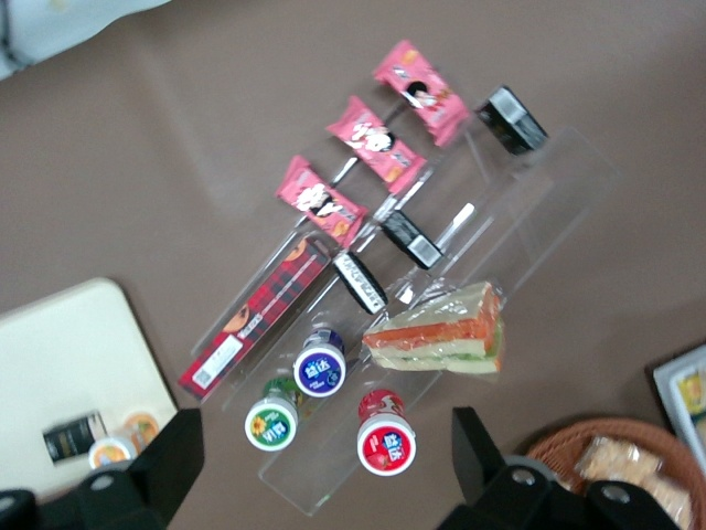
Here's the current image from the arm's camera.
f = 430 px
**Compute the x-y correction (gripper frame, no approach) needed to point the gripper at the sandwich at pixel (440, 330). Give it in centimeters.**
right: 8.4 cm and down: 3.7 cm

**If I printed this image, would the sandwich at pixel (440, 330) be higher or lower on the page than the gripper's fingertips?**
higher

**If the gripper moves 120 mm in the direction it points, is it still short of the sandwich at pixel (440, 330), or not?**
yes

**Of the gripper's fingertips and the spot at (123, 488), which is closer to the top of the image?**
the gripper's fingertips

